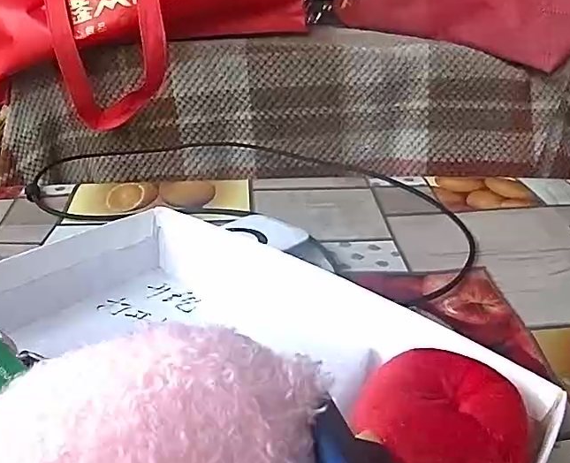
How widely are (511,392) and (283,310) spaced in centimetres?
12.4

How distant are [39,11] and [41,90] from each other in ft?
0.321

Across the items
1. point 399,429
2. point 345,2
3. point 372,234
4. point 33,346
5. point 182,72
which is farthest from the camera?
point 345,2

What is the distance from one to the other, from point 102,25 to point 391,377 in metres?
0.476

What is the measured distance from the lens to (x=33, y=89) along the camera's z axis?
56.7 centimetres

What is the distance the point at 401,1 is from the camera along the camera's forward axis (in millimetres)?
563

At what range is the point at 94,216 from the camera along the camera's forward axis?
419 mm

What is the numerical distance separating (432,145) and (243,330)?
381mm

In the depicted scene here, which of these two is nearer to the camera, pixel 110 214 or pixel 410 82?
pixel 110 214

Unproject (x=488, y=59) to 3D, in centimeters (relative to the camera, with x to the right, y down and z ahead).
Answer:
(22.7, -18.1, 54.2)

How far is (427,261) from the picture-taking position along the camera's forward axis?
14.58 inches

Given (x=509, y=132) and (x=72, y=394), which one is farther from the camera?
(x=509, y=132)

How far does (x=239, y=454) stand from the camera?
0.089 metres

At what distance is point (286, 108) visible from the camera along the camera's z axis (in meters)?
0.584

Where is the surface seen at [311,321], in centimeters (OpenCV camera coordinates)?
(1.3, 4.2, 25.7)

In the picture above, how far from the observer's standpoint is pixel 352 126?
59.2 centimetres

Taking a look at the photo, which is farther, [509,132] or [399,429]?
[509,132]

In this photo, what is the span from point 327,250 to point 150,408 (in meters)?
0.298

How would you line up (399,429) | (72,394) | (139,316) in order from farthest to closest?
(139,316) → (399,429) → (72,394)

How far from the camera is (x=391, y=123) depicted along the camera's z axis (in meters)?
0.593

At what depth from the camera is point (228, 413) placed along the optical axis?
9.2 cm

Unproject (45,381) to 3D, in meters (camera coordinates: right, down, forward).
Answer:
(-0.045, 0.029, 0.094)

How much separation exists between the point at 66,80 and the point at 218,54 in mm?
165
